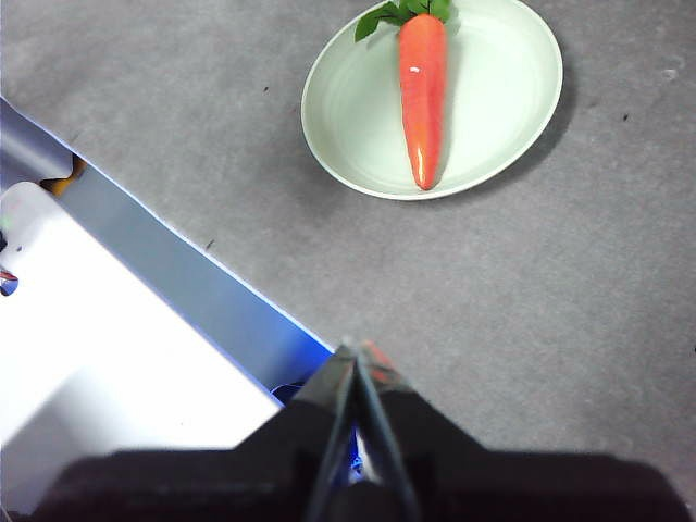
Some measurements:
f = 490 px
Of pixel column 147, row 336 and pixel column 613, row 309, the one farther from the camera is pixel column 147, row 336.
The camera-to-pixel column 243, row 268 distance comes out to 15.4 inches.
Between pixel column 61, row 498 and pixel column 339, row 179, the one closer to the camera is pixel column 61, row 498.
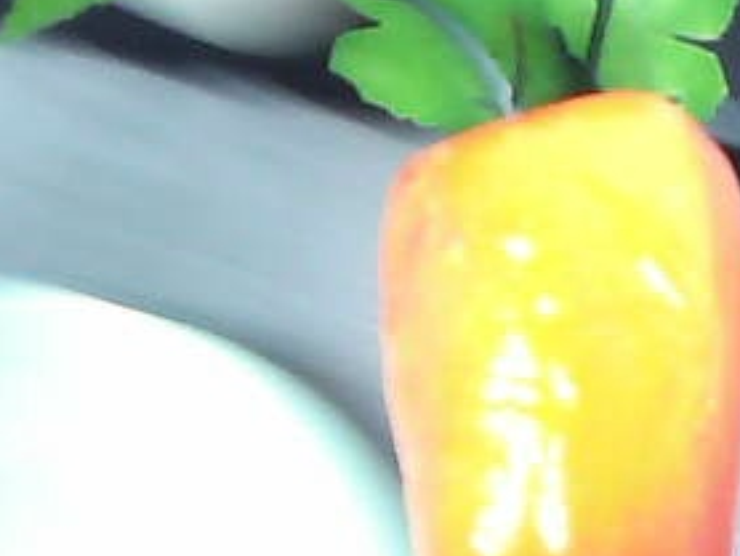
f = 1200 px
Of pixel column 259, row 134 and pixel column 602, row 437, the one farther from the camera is pixel column 259, row 134.
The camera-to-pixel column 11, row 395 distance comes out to 11.4 inches.
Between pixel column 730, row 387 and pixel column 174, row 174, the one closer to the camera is pixel column 730, row 387.
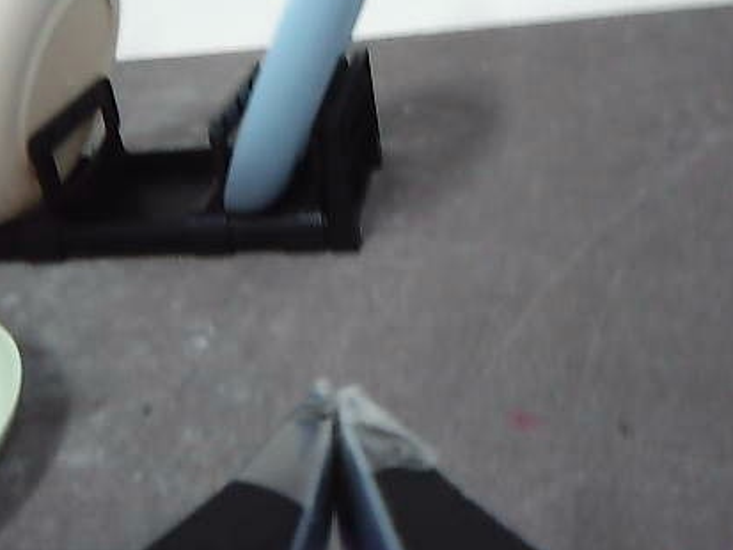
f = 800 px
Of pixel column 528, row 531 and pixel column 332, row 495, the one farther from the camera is pixel column 528, row 531.
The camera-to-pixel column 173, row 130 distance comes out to 24.7 inches.
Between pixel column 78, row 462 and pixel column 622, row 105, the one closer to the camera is pixel column 78, row 462.
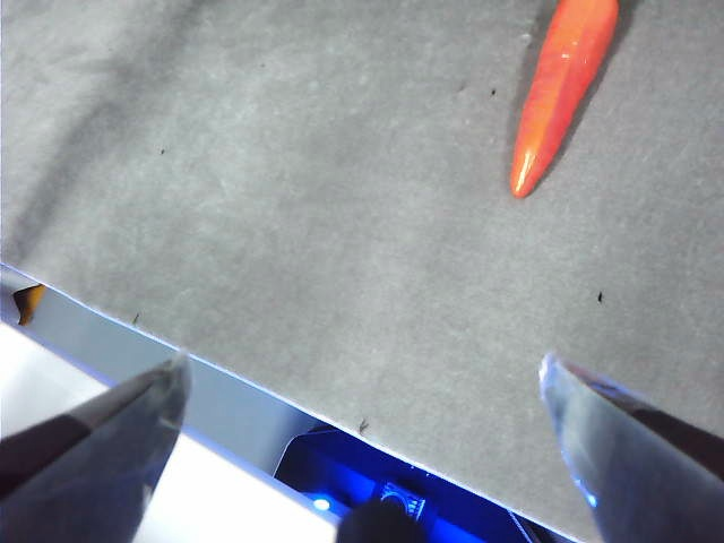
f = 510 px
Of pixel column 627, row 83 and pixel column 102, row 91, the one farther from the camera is pixel column 102, row 91.
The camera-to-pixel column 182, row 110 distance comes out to 19.0 inches.
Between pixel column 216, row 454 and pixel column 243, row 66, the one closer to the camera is pixel column 216, row 454.
